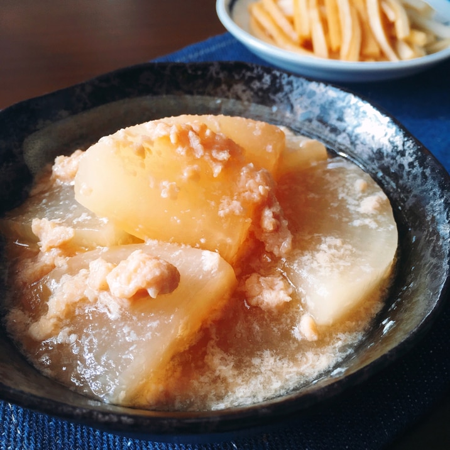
Prompt: Using depth, how far is the daikon radish chunk located at (x=121, y=324) from point (x=58, y=359)? No need to be exact. Tell me briefly.
Response: That's roughly 2 cm.

Prompt: Camera-to-point (x=361, y=257) range? No need to be exact. Tell me briefly.
Response: About 22 cm.

Prompt: Camera distance of the daikon radish chunk located at (x=121, y=324)? No need to be exact. Tell me briefly.
Response: Roughly 20 cm from the viewpoint.

Prompt: How far does the camera sit from point (x=58, y=359)? No need to be exact. Tell me briefly.
Response: I'd say 20 cm.

Prompt: How far away does point (x=344, y=131) sit from the point where this was shot? No need to be exact. Tell me briefly.
Response: Close to 27 cm.

Prompt: Give me the range from the camera to point (x=257, y=199). No need to be exact. Tell me briefly.
Response: Roughly 22 cm from the viewpoint.

Prompt: Can you measure point (x=361, y=257) to point (x=344, y=131)? No need to be exact. Tell me briefly.
Response: Straight line: 7 cm.

